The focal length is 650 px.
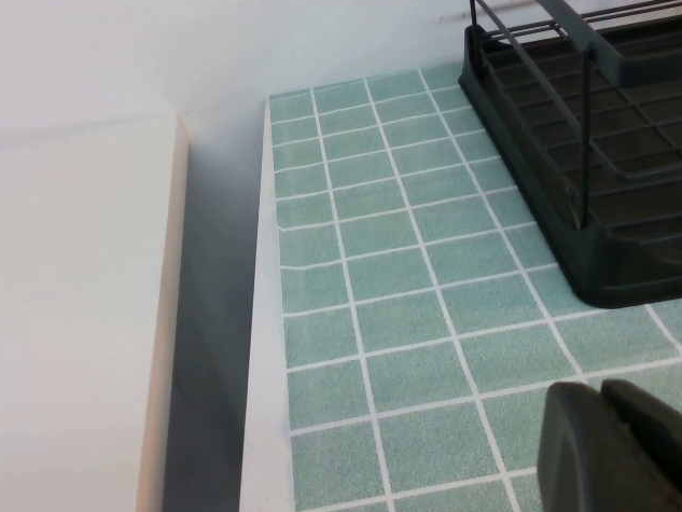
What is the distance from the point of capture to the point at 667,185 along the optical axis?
39.3cm

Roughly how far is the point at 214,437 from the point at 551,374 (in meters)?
0.68

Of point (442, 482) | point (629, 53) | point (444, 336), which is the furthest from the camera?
point (629, 53)

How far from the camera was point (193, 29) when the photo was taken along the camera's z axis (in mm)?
578

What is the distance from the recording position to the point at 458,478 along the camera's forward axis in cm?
28.1

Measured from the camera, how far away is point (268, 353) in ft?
1.18

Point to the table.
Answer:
(405, 268)

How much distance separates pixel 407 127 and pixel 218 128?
206 millimetres

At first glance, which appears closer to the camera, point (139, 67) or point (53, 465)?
point (53, 465)

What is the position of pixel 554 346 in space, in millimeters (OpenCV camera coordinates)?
(107, 45, 328)

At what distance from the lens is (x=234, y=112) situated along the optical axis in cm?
62.8

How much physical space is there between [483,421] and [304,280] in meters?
0.15

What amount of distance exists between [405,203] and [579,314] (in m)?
0.15

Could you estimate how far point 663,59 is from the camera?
0.823 ft

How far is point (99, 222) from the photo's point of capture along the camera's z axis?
500 millimetres

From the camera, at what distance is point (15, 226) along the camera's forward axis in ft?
1.68

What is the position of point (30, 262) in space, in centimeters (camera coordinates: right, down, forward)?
(-22.1, 0.5, 47.2)

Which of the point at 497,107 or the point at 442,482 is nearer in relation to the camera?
the point at 442,482
